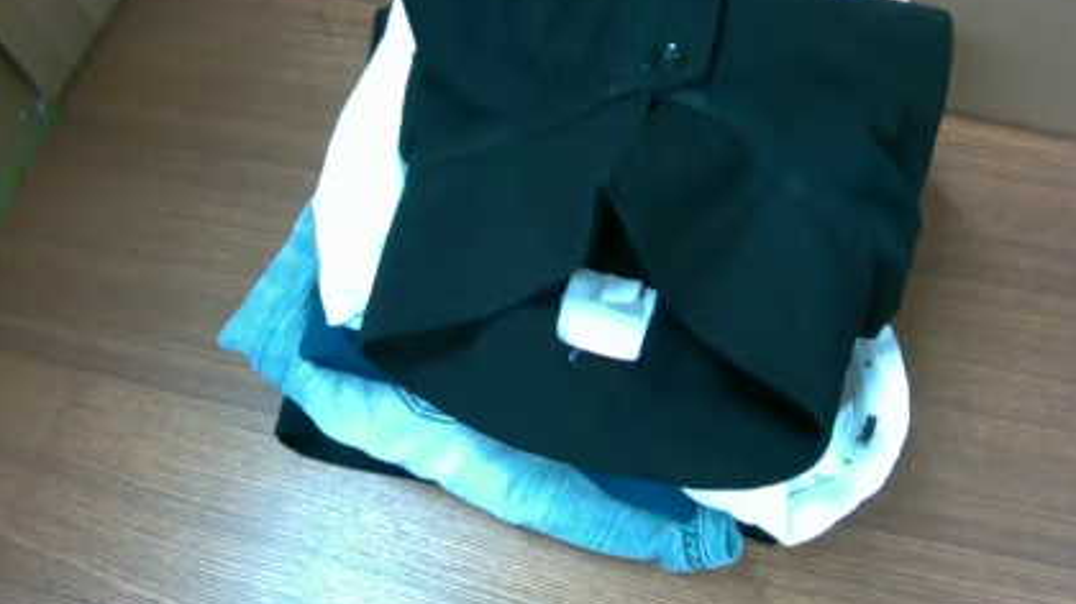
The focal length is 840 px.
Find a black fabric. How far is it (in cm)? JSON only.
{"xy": [672, 113], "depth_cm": 26.5}
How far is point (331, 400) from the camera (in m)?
0.38
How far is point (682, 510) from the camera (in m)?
0.34
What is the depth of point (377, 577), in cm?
39.8
